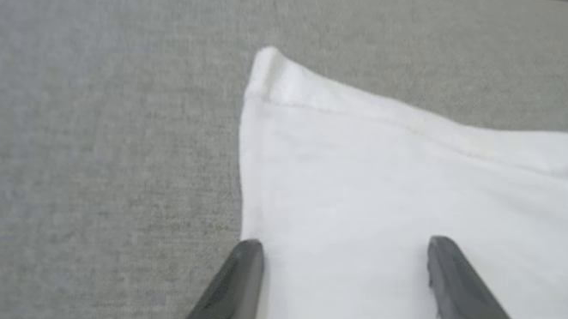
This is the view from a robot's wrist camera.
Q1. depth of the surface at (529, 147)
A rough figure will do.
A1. I'd say 5 in.

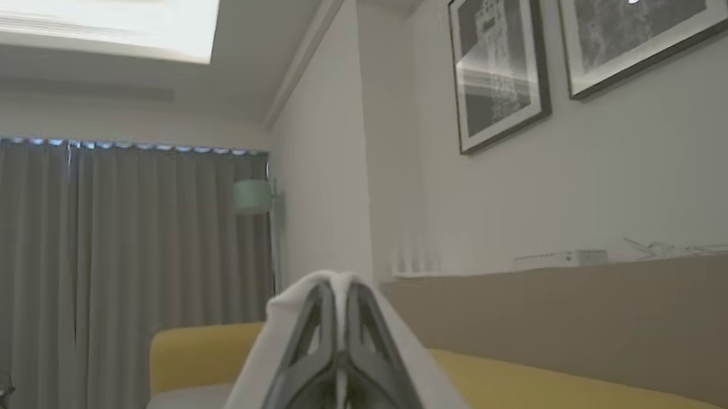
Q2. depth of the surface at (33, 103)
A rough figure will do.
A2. I'd say 125 in.

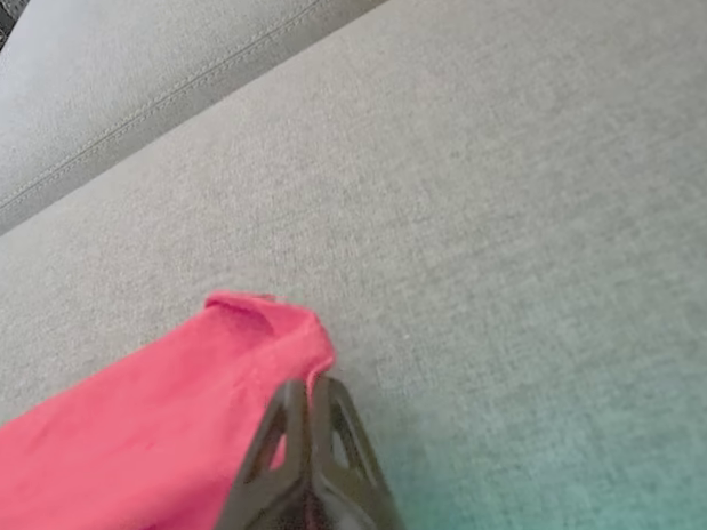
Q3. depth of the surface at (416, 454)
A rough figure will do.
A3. I'd say 5 in.

